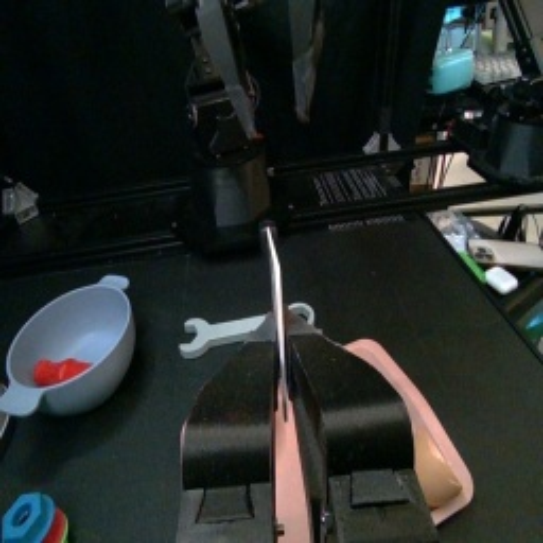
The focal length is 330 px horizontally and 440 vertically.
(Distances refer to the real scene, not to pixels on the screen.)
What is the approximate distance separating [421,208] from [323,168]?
0.224 m

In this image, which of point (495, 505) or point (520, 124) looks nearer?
point (495, 505)

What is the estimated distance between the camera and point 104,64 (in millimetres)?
639

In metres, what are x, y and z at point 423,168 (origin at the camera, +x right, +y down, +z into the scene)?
(0.358, -0.187, 0.784)

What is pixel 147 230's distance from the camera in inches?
24.40

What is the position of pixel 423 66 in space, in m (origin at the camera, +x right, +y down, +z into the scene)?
(0.322, -0.331, 0.702)

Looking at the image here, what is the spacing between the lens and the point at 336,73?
2.312 ft

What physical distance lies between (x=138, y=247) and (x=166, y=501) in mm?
356

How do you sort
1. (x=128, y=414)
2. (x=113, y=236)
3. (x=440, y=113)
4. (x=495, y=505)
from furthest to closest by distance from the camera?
(x=440, y=113) → (x=113, y=236) → (x=128, y=414) → (x=495, y=505)

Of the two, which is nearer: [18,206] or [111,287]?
[111,287]

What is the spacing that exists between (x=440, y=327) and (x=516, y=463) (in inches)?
5.43

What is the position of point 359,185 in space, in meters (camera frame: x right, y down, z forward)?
(0.180, -0.136, 0.683)

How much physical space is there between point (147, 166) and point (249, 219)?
31.6cm

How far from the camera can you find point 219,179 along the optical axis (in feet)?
1.724

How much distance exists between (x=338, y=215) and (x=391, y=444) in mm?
539

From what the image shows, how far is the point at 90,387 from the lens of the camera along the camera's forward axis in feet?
1.087

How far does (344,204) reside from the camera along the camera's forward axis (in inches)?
23.69

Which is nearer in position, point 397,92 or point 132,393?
point 132,393

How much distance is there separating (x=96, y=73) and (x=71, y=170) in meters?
0.173

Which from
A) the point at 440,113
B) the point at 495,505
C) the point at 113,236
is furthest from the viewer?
the point at 440,113

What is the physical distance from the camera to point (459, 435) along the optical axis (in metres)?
0.319

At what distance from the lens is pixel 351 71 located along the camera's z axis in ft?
2.317

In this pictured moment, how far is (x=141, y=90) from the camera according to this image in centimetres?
66.6
